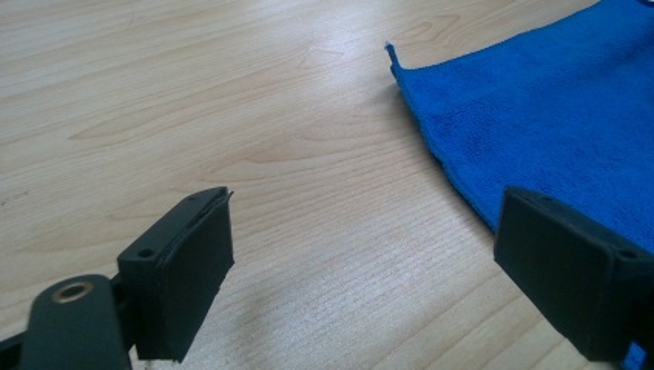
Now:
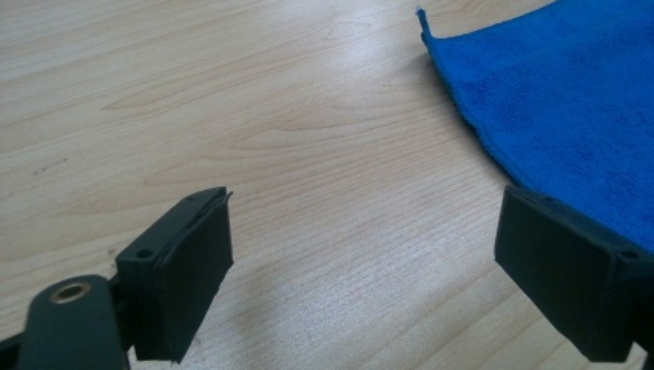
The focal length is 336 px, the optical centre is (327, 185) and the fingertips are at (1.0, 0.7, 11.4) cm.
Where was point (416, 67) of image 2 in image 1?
[385, 97]
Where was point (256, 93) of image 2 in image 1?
[228, 123]
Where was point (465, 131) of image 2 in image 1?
[431, 164]
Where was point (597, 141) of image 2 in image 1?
[556, 173]
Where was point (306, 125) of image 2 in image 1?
[276, 157]
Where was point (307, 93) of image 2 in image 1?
[279, 123]
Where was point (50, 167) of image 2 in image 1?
[9, 201]
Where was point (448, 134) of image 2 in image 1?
[415, 167]
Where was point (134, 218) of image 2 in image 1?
[98, 254]
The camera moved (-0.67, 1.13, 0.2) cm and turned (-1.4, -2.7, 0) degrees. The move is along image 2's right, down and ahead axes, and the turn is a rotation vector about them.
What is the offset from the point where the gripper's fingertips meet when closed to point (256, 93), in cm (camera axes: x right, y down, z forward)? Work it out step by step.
Match in image 1: (228, 123)
Lens distortion: small
Without the rotation = (228, 123) rotated by (1.4, 2.7, 0) degrees = (245, 115)
Parallax in y = 115 - 93 = 22 px
Pixels from centre = 115 - 185 = -70 px
Depth = (focal length * move down - pixels from centre * move ahead) / parallax = (336 * 1.13 - (-70) * 0.2) / 22 = (379.68 - (-14)) / 22 = 393.68 / 22 = 17.9 cm
Right of the camera = (x - centre x) * depth / focal length = (256 - 327) * 17.9 / 336 = -3.8 cm
Down from the camera = (y - centre y) * depth / focal length = (93 - 185) * 17.9 / 336 = -4.9 cm
From the fingertips = (right, down, depth) - fingertips = (-3.8, -4.9, 17.9) - (1.0, 0.7, 11.4) = (-4.8, -5.6, 6.5) cm
Between the fingers? no
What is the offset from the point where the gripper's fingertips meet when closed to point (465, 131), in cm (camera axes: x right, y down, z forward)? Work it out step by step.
Match in image 1: (431, 164)
Lens distortion: small
Without the rotation = (431, 164) rotated by (1.4, 2.7, 0) degrees = (449, 155)
Parallax in y = 155 - 131 = 24 px
Pixels from centre = 155 - 185 = -30 px
Depth = (focal length * move down - pixels from centre * move ahead) / parallax = (336 * 1.13 - (-30) * 0.2) / 24 = (379.68 - (-6)) / 24 = 385.68 / 24 = 16.1 cm
Right of the camera = (x - centre x) * depth / focal length = (465 - 327) * 16.1 / 336 = 6.6 cm
Down from the camera = (y - centre y) * depth / focal length = (131 - 185) * 16.1 / 336 = -2.6 cm
From the fingertips = (right, down, depth) - fingertips = (6.6, -2.6, 16.1) - (1.0, 0.7, 11.4) = (5.6, -3.3, 4.7) cm
Between the fingers? no
